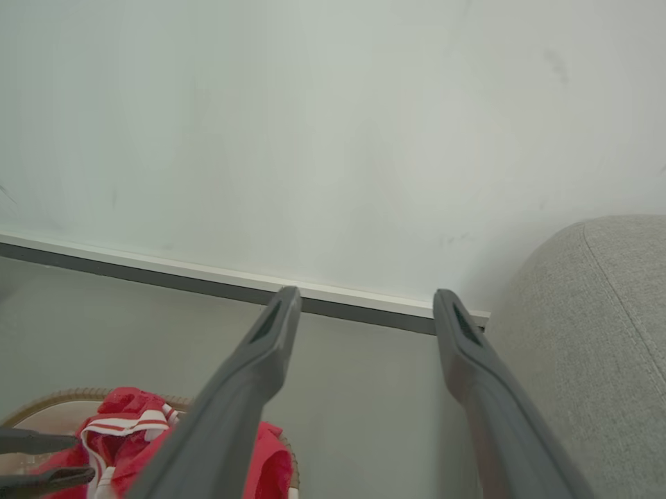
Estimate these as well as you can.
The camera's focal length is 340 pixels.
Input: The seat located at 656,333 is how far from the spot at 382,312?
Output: Looks like 45 centimeters.
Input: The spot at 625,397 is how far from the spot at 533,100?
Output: Looks like 33 centimeters.
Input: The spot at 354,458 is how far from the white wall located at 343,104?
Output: Looks like 46 centimeters.
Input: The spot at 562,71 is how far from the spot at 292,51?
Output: Looks like 30 centimeters.
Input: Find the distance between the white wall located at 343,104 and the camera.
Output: The depth is 43 centimeters.
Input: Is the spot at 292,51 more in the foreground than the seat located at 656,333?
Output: No
